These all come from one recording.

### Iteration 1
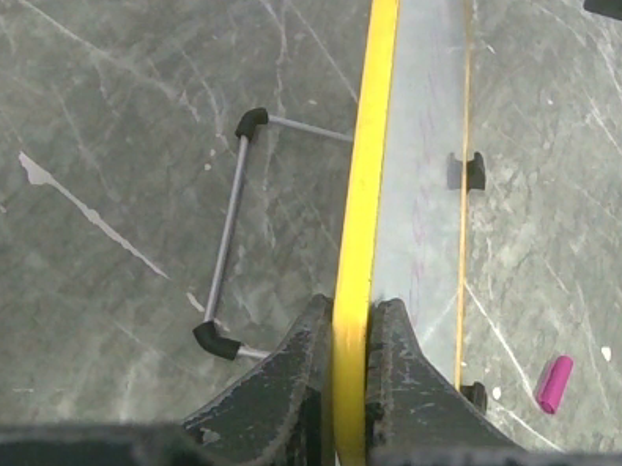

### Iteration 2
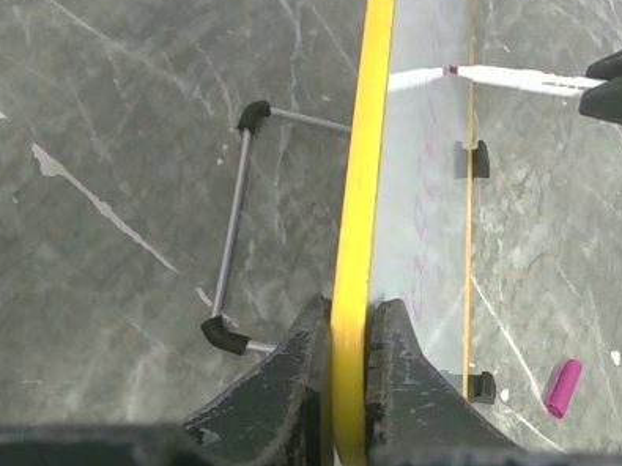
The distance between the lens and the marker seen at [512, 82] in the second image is 30.6 cm.
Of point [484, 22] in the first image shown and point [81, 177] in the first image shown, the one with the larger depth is point [484, 22] in the first image shown.
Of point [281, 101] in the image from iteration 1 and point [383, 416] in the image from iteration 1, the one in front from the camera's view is point [383, 416] in the image from iteration 1.
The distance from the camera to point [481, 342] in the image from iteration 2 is 42.7 cm.
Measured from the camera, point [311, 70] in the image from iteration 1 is 46.8 cm away.
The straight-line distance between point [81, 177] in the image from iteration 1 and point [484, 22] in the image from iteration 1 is 36.1 cm.
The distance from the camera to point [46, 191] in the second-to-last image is 36.7 cm.
